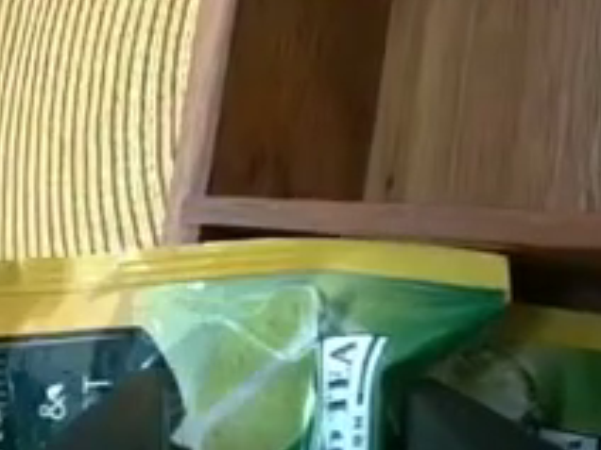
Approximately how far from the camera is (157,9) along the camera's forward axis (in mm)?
228

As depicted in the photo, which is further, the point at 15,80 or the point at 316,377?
the point at 15,80

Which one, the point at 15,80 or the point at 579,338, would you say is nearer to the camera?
the point at 579,338

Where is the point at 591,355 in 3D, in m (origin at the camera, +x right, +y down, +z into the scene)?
(0.034, 0.015, 0.110)

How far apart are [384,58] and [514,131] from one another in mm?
27

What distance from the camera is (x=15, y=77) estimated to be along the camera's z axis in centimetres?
26.1

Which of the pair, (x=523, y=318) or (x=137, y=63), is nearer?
(x=523, y=318)

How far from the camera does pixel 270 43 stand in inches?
5.69

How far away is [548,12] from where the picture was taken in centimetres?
15.4

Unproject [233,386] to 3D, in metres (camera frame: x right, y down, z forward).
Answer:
(-0.009, 0.020, 0.116)

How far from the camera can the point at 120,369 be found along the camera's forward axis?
12.0cm

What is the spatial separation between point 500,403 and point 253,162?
5.4 cm

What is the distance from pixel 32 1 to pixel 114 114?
0.058 meters

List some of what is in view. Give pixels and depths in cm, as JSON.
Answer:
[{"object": "green-and-yellow tea sachet", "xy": [290, 315], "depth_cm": 11.7}]

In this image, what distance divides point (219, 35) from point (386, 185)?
0.042 meters

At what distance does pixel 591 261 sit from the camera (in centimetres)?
10.7

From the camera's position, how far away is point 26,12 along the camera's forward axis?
10.36 inches

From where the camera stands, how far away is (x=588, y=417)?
0.109m
